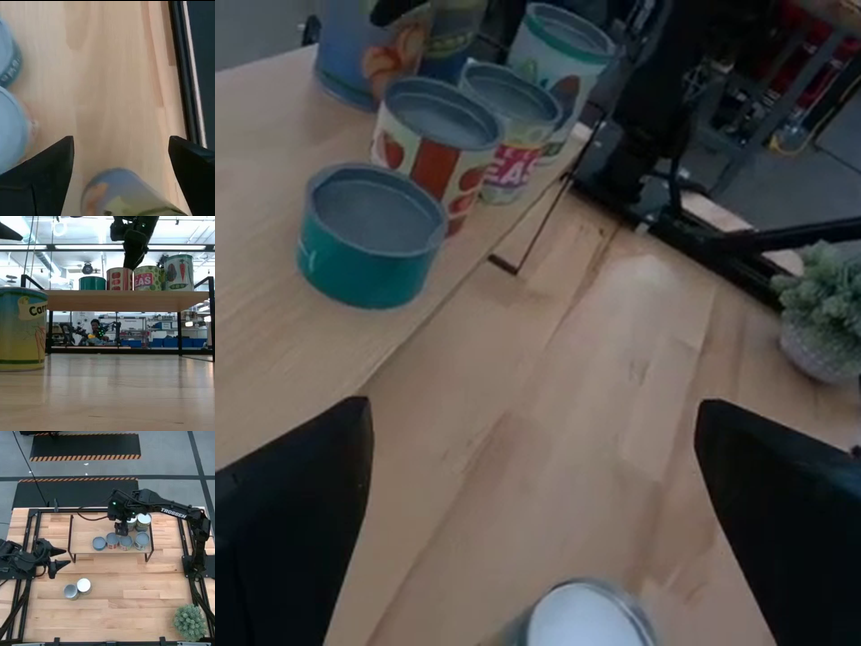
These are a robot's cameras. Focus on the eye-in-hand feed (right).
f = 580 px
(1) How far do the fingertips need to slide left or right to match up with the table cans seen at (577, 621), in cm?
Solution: 2.9cm right
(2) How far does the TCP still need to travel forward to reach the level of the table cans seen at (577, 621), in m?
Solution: approx. 0.104m
